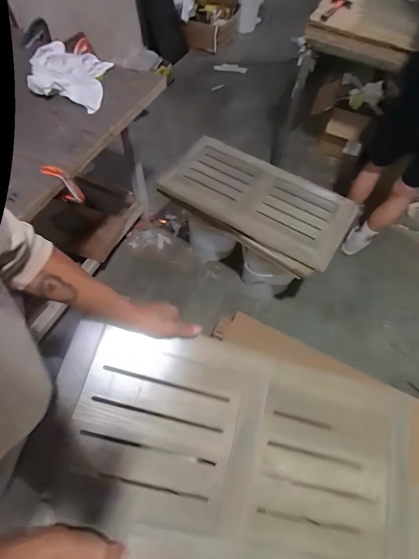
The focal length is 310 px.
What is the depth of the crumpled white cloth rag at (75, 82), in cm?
100.8
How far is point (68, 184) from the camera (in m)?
0.85
